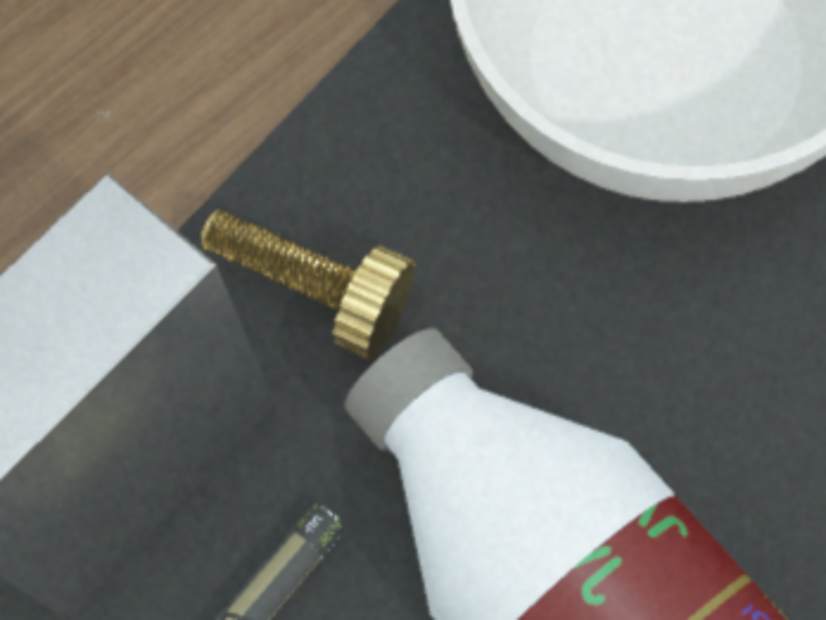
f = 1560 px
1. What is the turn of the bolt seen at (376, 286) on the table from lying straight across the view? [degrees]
27
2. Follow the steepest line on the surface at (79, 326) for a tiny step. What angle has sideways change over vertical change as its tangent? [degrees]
90
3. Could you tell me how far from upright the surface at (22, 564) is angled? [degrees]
0
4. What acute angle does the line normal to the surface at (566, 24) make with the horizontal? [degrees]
90
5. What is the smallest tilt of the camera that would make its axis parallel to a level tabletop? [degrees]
69
